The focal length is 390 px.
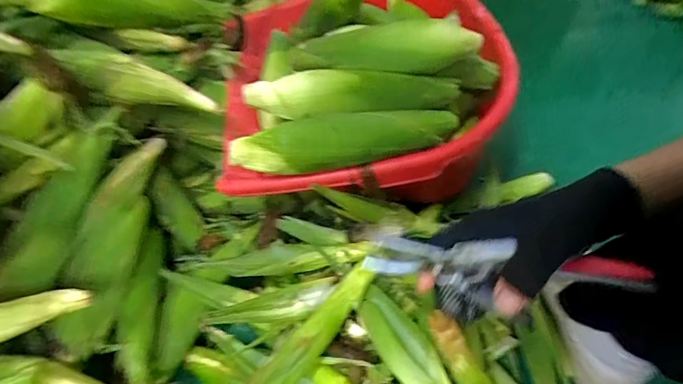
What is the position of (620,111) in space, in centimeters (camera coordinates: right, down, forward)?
(59.7, -17.2, 83.1)

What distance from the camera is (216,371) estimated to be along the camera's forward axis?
0.492 m

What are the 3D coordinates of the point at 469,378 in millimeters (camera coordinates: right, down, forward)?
(145, 212, 440)

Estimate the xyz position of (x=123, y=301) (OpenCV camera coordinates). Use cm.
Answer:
(-26.2, 13.1, 46.5)

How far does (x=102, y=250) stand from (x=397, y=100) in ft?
1.308

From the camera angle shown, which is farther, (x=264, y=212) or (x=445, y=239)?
(x=264, y=212)

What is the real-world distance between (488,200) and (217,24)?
1.751 ft

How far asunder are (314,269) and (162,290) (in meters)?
0.202

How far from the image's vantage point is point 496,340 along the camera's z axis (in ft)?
1.626

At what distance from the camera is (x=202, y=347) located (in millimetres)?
523

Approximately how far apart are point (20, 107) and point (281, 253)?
348 mm

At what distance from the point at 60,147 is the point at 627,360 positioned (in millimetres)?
701

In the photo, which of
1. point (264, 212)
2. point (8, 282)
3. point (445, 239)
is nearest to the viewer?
point (445, 239)

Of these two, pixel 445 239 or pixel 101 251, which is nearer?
pixel 445 239

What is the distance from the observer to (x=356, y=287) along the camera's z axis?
1.589 feet

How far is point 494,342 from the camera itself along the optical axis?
1.629 feet

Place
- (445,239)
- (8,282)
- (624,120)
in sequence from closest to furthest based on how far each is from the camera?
(445,239) → (8,282) → (624,120)

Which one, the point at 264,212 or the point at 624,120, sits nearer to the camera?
the point at 264,212

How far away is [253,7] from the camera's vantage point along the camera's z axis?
1062 mm

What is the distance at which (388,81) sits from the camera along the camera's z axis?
1.584 feet

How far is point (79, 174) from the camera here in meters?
0.481

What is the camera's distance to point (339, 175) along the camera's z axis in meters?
0.483

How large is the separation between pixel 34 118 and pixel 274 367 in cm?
38.6
